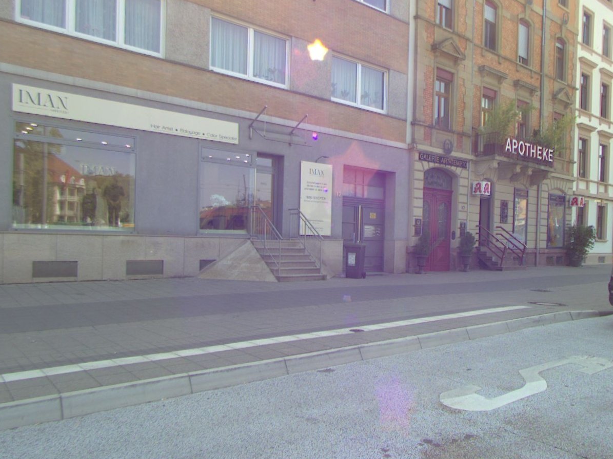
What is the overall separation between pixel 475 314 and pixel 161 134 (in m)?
9.02

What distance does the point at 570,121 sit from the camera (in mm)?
25830

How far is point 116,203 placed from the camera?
1680 centimetres

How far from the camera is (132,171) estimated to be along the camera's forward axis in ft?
43.3

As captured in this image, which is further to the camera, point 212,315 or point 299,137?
point 299,137

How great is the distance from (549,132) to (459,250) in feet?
24.7

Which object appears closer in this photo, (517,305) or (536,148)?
(517,305)

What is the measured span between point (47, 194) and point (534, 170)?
21.2 meters

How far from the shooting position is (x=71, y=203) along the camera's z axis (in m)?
16.3

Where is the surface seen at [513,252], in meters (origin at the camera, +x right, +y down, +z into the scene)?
(9.50, 1.02, 22.87)

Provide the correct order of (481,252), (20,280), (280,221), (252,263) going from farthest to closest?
(481,252)
(280,221)
(252,263)
(20,280)

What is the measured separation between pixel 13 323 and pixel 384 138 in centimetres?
1349

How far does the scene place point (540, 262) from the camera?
24078 millimetres

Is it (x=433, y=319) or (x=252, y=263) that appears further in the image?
(x=252, y=263)

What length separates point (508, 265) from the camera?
20086 mm

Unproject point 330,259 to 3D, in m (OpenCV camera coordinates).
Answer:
(0.79, 0.94, 16.42)

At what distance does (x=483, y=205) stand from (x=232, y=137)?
12959 mm

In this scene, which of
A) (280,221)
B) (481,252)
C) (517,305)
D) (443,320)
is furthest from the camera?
(481,252)

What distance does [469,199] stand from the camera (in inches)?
812

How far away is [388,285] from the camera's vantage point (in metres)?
12.8

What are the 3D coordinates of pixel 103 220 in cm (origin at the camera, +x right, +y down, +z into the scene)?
(-543, -22, 1398)

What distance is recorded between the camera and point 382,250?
18.7 m

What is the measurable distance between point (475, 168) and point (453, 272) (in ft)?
16.1
